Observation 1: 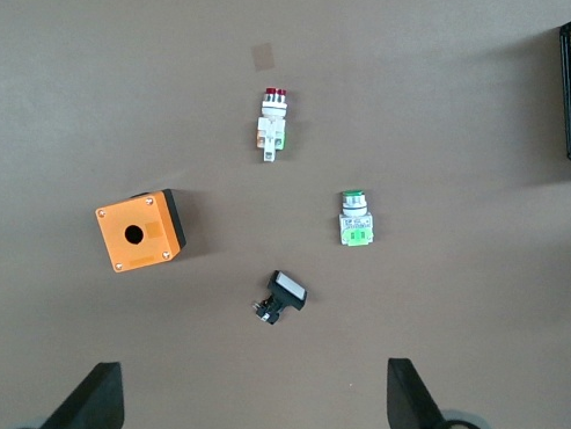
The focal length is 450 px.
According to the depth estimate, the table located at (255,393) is sixty-one centimetres from the camera.
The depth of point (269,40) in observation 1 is fifty-two centimetres.
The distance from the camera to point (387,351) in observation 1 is fifty-nine centimetres.
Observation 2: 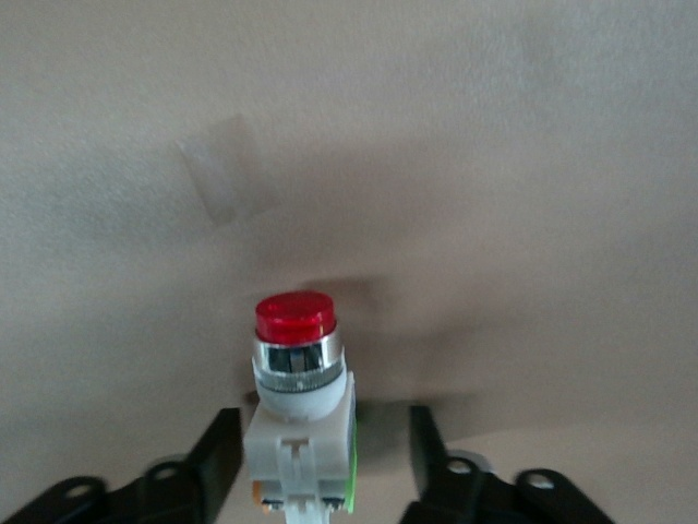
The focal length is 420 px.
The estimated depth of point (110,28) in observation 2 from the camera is twelve centimetres.
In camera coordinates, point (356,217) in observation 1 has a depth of fifty-three centimetres.
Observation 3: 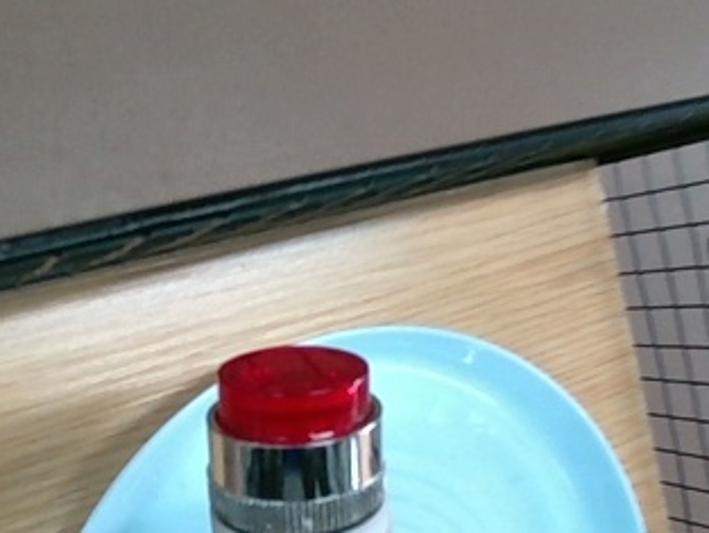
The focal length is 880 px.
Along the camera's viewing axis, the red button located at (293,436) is thirteen centimetres out.
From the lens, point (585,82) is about fifty centimetres away.
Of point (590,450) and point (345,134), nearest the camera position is point (590,450).
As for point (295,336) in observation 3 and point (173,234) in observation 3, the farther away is point (295,336) in observation 3.
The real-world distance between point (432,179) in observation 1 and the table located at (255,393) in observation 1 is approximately thirty-six centimetres.
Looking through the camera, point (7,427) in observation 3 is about twenty-one centimetres away.
